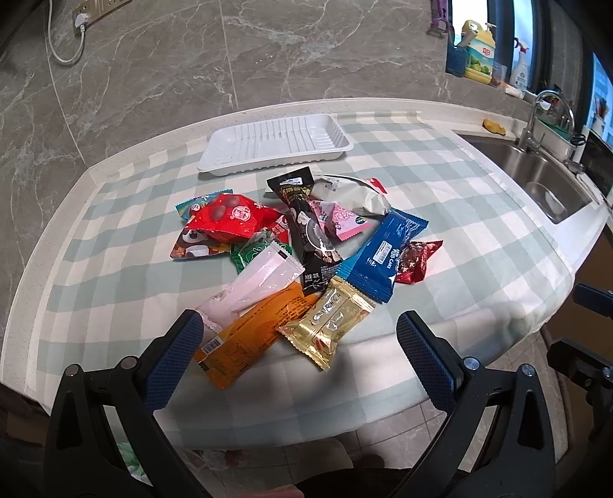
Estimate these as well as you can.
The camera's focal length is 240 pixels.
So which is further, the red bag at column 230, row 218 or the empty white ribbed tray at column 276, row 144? That's the empty white ribbed tray.
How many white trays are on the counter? Just one.
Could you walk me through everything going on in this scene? A pile of colourful, shiny wrapped packets sits on a pale checked cloth covering a counter, with an empty white tray behind it. A metal sink with a tap is on the right, with cleaning bottles by the window, and grey marbled tiles cover the wall. Dark gripper fingers with blue-grey pads reach in from the bottom and right edges.
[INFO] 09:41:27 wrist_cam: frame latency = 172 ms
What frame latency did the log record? The log recorded a frame latency of 172 ms.
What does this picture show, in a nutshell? It shows a gripper's view of assorted wrapped packets heaped on a cloth-covered kitchen counter near a sink.
